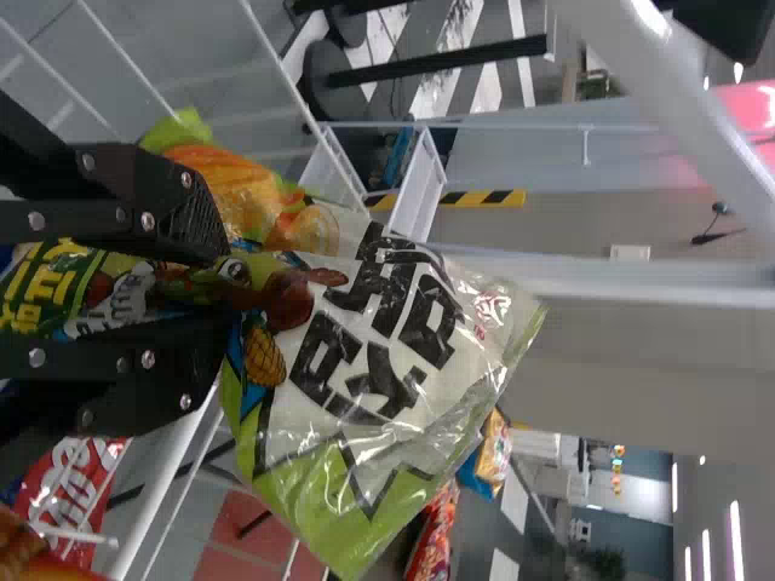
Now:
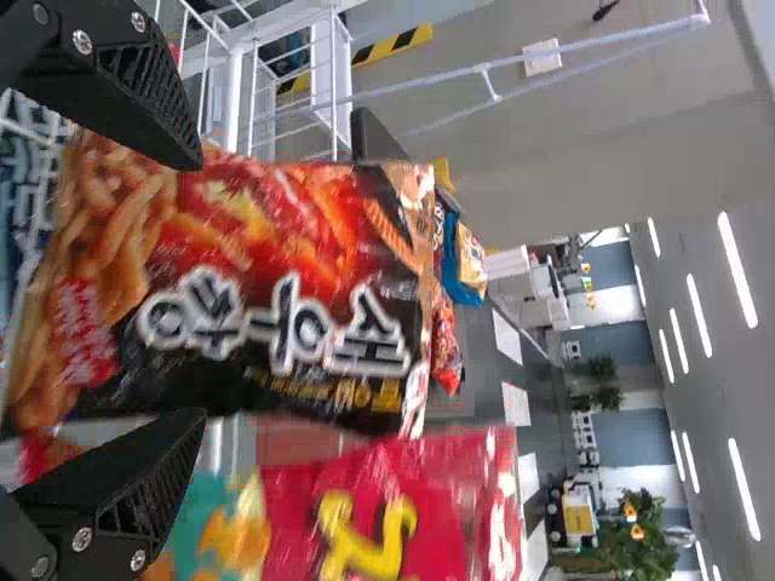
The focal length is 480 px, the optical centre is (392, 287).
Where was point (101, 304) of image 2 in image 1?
out of view
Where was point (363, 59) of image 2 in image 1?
[451, 202]
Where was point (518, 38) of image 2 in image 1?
[610, 233]
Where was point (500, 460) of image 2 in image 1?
out of view
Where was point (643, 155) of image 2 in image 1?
[717, 397]
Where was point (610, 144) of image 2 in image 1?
[682, 376]
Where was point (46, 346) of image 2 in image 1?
out of view
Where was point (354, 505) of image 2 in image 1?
out of view
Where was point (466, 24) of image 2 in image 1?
[561, 203]
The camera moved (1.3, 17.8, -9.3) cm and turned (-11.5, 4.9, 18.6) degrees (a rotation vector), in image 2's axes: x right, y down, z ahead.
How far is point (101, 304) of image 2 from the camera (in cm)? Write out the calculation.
Match in image 1: out of view, so can't triangulate
Depth by eye ≈ 21.4 cm
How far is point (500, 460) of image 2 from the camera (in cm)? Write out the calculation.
Match in image 1: out of view, so can't triangulate
Depth by eye ≈ 23.4 cm
